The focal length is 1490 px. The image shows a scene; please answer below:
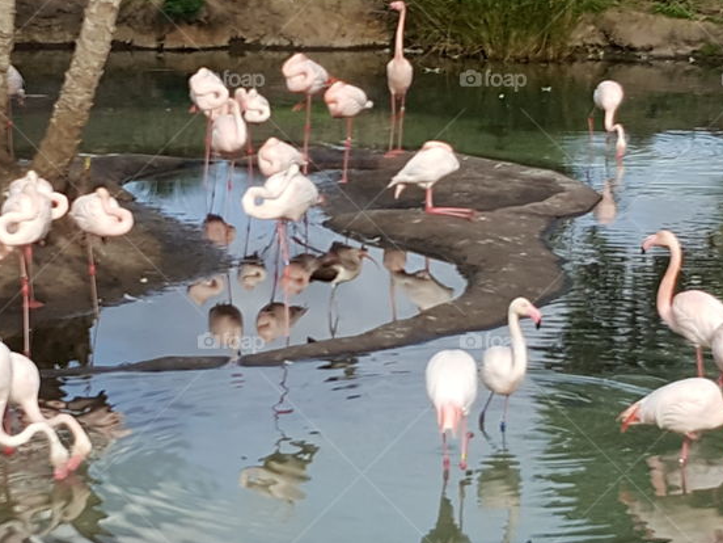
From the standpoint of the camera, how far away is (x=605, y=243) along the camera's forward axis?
395 inches

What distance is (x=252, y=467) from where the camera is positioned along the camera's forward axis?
620 cm

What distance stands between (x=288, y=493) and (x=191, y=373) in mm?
1586

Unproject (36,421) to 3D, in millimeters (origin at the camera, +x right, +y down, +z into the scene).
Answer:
(-1314, 608, 6144)

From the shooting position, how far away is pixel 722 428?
656 centimetres

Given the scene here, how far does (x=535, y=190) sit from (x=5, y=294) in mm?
4454

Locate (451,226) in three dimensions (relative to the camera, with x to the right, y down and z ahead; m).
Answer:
(0.61, -0.31, 10.15)

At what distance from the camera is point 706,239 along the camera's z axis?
33.1 feet

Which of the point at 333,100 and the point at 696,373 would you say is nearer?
the point at 696,373

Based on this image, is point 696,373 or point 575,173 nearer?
point 696,373

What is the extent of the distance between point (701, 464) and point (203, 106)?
660cm

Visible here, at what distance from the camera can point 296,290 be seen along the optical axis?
360 inches

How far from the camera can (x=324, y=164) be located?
12.6m

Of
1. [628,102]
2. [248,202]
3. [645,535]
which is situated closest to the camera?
[645,535]

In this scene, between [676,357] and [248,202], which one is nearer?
[676,357]

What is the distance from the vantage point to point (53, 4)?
20299mm

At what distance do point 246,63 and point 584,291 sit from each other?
11224mm

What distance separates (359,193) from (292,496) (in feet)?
18.8

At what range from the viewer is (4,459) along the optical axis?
6.32 meters

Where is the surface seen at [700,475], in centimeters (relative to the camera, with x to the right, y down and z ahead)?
(139, 84, 605)

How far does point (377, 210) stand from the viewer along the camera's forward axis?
424 inches

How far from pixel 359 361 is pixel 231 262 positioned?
2.40 meters

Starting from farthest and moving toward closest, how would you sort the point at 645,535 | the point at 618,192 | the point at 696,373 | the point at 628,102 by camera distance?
the point at 628,102
the point at 618,192
the point at 696,373
the point at 645,535
